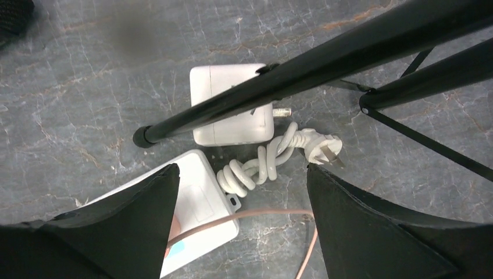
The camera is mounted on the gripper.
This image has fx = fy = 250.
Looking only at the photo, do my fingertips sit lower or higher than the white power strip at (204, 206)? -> higher
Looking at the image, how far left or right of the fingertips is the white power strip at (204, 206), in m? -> left by 0.031 meters
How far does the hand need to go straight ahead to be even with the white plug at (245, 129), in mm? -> about 36 millimeters
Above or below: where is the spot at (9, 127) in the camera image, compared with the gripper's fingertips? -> above
